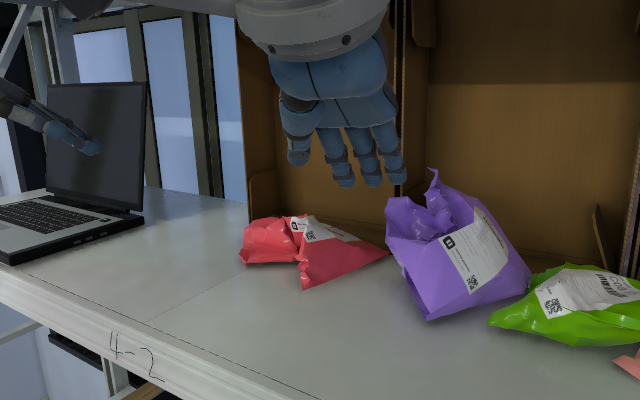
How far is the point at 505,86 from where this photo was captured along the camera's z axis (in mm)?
659

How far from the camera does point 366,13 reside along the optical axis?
0.17 meters

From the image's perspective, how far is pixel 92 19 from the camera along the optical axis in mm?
1502

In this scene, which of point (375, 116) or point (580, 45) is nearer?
point (375, 116)

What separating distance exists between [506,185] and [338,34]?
1.950 feet

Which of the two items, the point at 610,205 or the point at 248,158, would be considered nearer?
the point at 610,205

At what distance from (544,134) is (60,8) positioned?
4.147 ft

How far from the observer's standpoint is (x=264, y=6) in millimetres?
165

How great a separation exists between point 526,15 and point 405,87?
0.19m

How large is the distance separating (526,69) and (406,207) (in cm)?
26.6

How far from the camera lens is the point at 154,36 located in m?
1.33

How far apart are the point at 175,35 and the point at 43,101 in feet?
2.64

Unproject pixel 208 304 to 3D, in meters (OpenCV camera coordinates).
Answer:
(-0.143, 0.134, 0.579)

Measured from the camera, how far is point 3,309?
6.418ft

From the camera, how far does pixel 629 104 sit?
0.58 m

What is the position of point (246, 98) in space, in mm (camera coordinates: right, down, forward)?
(-135, -187, 833)

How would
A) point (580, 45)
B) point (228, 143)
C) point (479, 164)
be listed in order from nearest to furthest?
1. point (580, 45)
2. point (479, 164)
3. point (228, 143)

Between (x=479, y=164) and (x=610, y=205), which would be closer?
(x=610, y=205)

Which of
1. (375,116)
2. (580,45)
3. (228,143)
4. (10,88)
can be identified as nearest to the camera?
(375,116)

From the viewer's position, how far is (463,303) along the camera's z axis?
20.93 inches

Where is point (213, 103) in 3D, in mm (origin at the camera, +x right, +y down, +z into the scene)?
(-299, -271, 1271)

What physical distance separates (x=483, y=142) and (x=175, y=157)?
994mm

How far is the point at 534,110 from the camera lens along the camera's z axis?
2.118 feet
